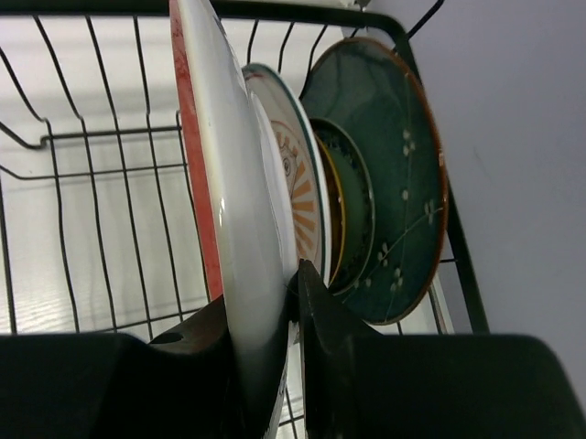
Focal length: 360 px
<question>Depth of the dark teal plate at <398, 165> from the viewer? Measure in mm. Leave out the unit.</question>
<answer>232</answer>
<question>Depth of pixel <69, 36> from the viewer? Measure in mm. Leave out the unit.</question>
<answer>352</answer>
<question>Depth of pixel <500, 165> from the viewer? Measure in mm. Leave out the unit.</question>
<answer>348</answer>
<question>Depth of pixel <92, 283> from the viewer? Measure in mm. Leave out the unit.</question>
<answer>312</answer>
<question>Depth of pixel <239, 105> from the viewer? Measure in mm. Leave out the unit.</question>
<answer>103</answer>
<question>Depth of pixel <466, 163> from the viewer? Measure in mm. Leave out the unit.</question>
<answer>384</answer>
